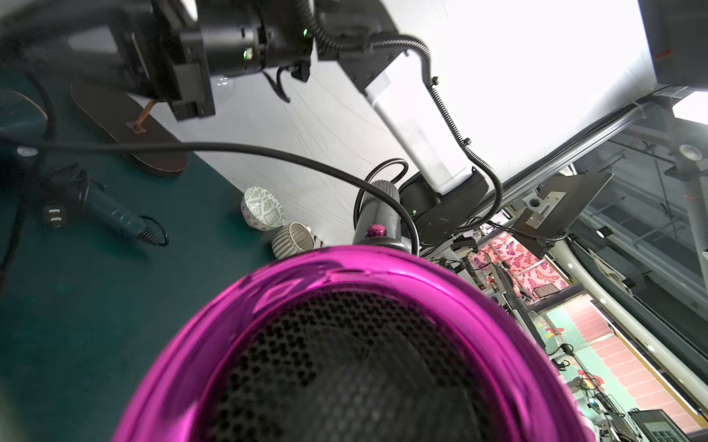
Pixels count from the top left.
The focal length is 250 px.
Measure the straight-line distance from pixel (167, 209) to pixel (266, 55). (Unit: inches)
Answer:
16.0
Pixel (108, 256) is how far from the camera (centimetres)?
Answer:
35.9
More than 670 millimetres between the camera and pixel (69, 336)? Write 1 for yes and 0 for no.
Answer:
0
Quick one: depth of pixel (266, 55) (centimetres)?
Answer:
20.0
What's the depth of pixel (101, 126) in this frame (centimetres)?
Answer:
44.5
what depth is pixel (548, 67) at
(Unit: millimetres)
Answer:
584
